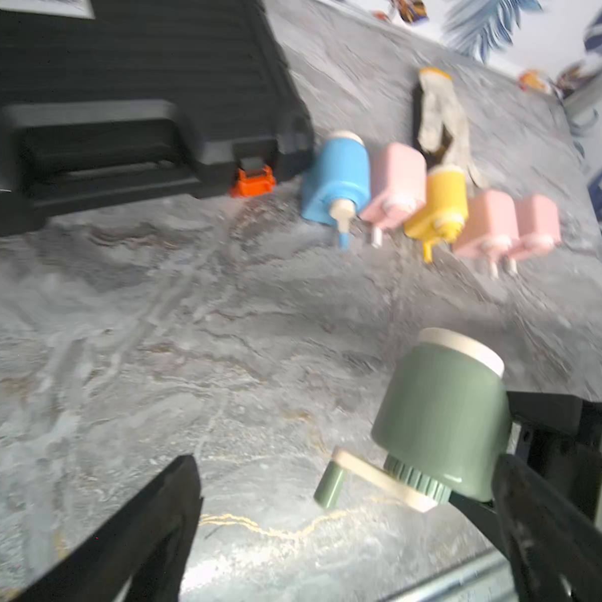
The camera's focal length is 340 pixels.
How should the jaws travel relative to themselves to get to the black tool case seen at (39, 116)?
8.5 in to the left, then 3.2 in up, then 7.8 in forward
